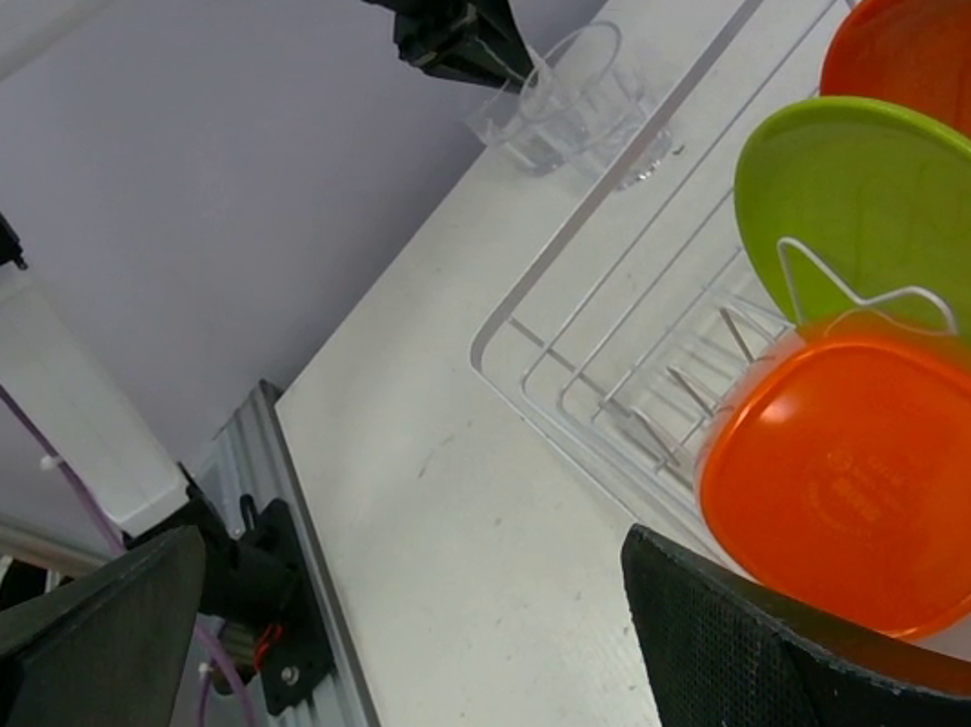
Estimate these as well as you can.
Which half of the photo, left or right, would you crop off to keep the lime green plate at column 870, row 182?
left
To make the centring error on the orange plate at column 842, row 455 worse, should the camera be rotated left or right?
left
